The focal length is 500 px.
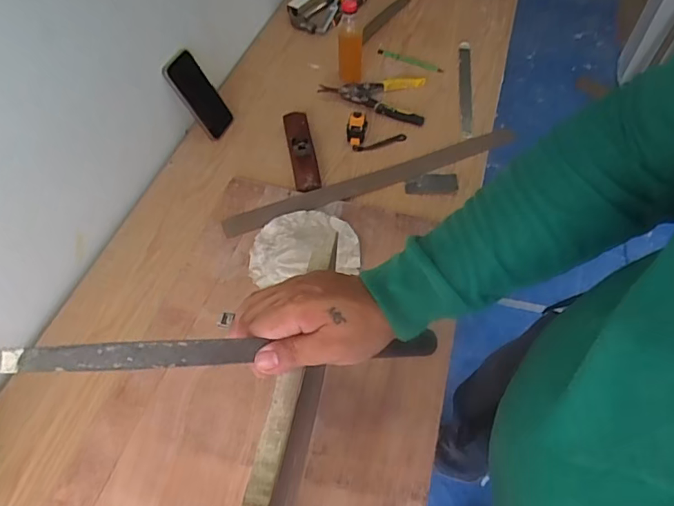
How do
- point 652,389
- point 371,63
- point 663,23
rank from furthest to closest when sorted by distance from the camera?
point 663,23
point 371,63
point 652,389

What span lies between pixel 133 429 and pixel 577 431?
1.992ft

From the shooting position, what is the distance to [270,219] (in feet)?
3.002

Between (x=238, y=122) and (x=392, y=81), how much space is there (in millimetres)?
350

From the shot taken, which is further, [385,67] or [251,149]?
[385,67]

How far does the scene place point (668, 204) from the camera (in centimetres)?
33.9

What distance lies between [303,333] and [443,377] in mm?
410

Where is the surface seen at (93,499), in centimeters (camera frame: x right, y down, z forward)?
(-30.6, 31.1, 66.2)

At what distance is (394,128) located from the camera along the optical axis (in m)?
1.042

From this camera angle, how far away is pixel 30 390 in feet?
2.444

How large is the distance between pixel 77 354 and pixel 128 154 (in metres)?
0.653

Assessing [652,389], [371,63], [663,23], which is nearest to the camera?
[652,389]

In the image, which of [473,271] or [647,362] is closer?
[647,362]

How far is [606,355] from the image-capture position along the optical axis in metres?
0.264

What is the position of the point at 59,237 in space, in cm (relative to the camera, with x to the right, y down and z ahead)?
(-44.2, -2.5, 83.1)

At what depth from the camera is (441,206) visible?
3.029ft

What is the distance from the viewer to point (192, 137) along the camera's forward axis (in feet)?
3.401

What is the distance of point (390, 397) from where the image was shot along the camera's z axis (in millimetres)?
699

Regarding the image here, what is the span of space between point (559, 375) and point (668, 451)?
8.3 cm

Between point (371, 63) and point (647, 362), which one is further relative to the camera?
point (371, 63)

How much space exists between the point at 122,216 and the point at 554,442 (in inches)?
32.76

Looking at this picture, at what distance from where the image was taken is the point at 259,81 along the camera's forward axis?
1.128 m

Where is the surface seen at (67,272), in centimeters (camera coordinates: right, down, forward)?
(-43.7, 3.1, 84.7)
